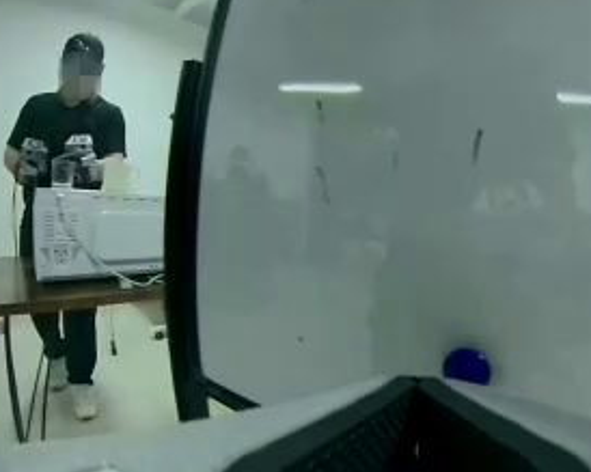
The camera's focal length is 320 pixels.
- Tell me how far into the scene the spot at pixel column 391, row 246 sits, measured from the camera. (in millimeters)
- I'd estimate 199 mm.
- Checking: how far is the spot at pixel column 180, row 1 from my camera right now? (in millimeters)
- It's about 2798 mm away.
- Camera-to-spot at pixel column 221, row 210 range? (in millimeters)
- About 305 mm from the camera.
